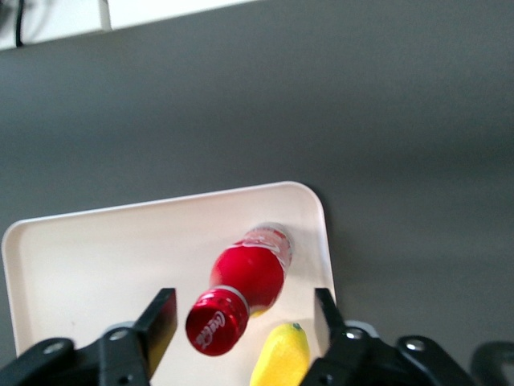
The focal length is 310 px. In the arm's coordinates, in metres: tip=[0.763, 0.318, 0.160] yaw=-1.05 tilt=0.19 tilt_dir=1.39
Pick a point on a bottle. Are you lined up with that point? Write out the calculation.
Bottle: at (249, 273)
Where the gripper would land: (241, 299)
Gap right in the picture ≈ 0.000 m
Gap up in the picture ≈ 0.008 m
Picture right, in the arm's axes = (cos(yaw), sin(yaw)) = (cos(-1.05), sin(-1.05)) = (0.498, -0.867)
Picture up, in the arm's axes = (-sin(yaw), cos(yaw)) = (0.867, 0.498)
Move = gap right × picture right + gap up × picture up = 0.000 × (0.498, -0.867) + 0.008 × (0.867, 0.498) = (0.007, 0.004) m
New position = tip + move = (0.763, 0.318) + (0.007, 0.004) = (0.770, 0.322) m
Distance to move = √(0.007² + 0.004²) = 0.008 m
Lined up (within 0.02 m)? 0.008 < 0.02, so yes
